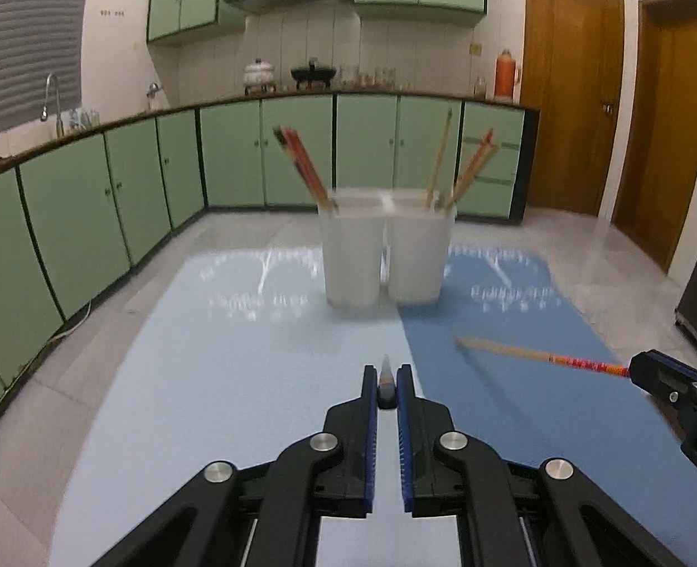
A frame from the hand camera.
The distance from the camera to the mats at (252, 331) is 0.38 m.
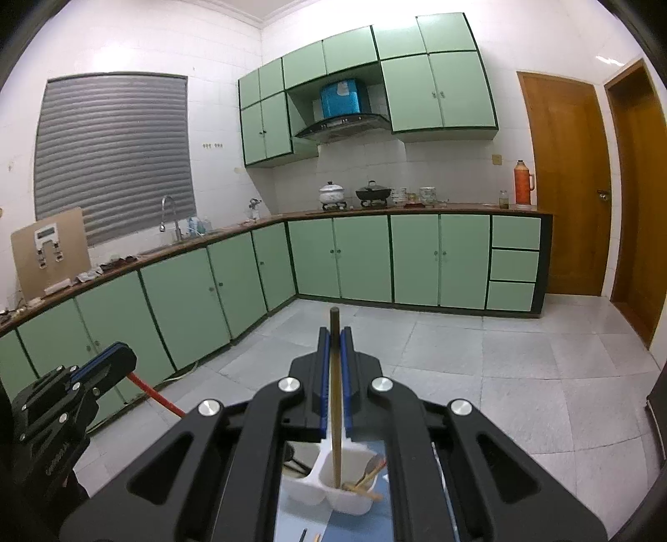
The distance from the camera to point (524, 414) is 0.79 m.
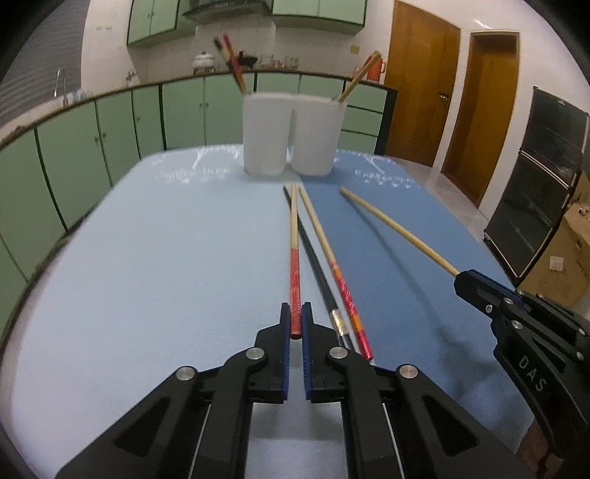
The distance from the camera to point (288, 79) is 1.46 m.
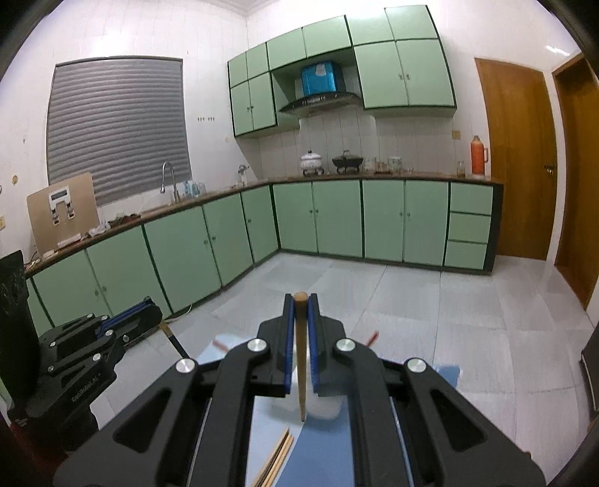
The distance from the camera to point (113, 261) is 1.08 m.
